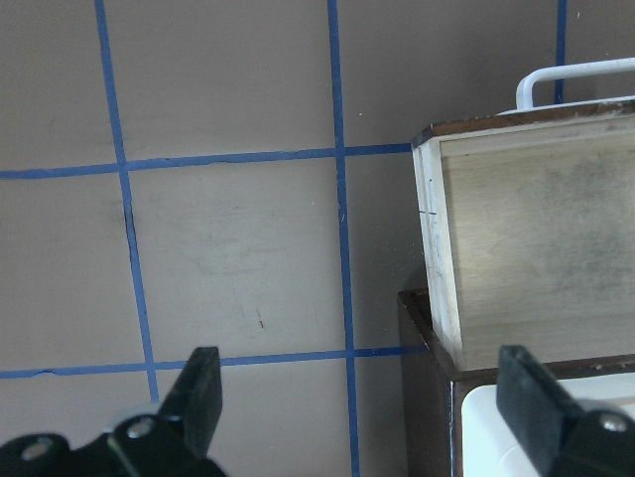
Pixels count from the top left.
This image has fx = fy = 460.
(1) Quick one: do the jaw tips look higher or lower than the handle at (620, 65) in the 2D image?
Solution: lower
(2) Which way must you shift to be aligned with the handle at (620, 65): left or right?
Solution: right
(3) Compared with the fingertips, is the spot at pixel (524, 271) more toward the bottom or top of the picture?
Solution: top
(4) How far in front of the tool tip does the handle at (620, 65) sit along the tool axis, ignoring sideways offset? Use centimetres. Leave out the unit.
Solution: 23.9
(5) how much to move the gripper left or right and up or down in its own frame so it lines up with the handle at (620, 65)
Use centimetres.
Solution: right by 21.4 and up by 12.8
